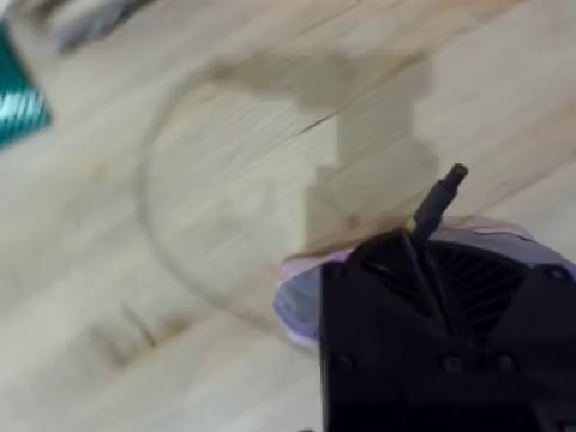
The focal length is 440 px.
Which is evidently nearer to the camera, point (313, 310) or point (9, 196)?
point (313, 310)

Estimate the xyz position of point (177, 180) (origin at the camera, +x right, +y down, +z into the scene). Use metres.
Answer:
(-0.090, -0.029, 0.361)

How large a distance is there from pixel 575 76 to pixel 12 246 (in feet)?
1.58

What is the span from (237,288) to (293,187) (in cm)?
9.8

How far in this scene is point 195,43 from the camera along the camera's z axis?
0.35 metres

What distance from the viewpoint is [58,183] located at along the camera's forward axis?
36.1 centimetres

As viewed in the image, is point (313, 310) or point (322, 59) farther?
point (322, 59)

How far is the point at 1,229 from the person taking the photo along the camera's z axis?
0.37 meters

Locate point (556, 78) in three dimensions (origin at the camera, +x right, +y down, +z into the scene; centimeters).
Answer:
(22.3, -11.4, 35.2)

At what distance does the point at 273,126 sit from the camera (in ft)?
1.17

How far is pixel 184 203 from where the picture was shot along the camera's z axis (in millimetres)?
363

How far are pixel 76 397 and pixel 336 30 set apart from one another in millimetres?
375

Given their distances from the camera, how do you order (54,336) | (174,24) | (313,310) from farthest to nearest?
(54,336)
(174,24)
(313,310)

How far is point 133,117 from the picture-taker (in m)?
0.35

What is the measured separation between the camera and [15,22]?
0.35 metres

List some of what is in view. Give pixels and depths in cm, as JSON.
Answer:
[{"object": "bag", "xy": [301, 304], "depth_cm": 31.9}]

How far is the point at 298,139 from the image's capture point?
357 millimetres
